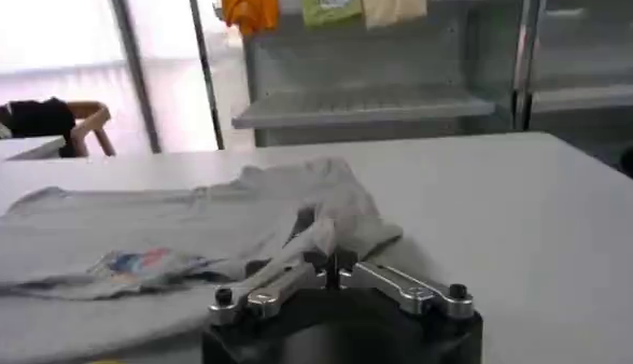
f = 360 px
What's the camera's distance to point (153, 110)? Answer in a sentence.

The camera is separated from point (153, 110) by 196.7 cm.

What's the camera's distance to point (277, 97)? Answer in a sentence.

The camera is separated from point (277, 97) by 152.8 cm.

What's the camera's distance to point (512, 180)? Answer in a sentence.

The camera is separated from point (512, 180) by 50.1 cm.

